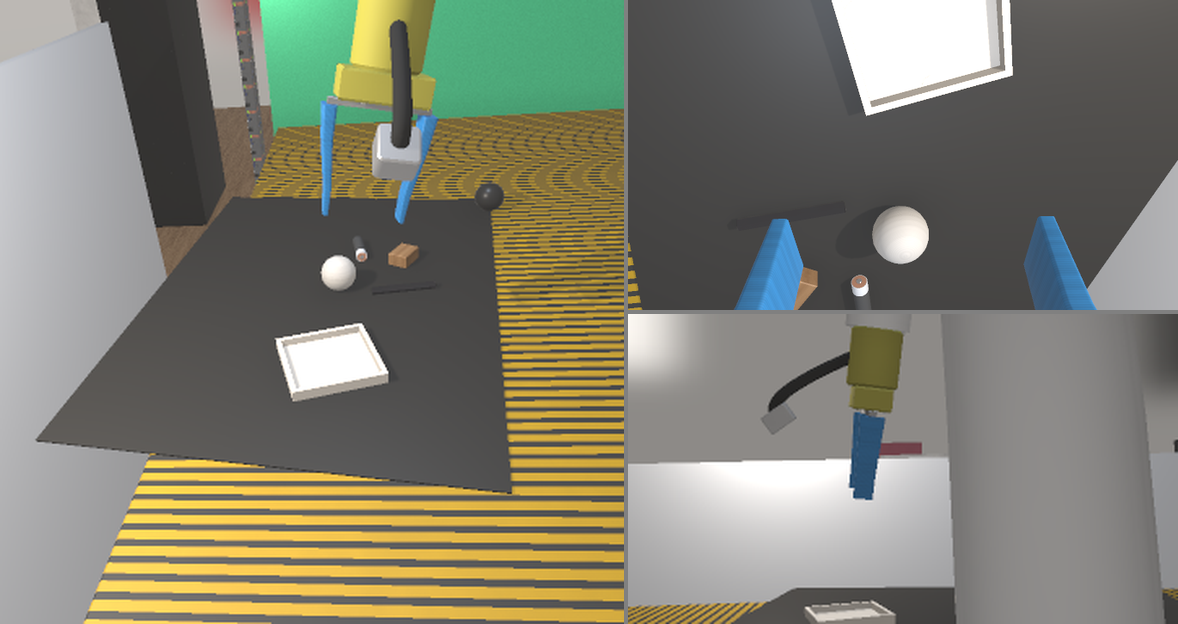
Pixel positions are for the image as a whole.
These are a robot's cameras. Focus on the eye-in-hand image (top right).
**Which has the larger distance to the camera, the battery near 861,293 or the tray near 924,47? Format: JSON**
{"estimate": "battery"}

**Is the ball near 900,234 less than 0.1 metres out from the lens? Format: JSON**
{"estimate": false}

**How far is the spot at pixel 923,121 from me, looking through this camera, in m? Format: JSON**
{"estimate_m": 0.277}

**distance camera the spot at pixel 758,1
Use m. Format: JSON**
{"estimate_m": 0.215}

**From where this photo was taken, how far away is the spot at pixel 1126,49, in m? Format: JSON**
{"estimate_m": 0.275}

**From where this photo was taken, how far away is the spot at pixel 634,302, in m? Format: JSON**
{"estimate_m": 0.324}

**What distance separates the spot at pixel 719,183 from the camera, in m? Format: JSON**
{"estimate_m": 0.274}

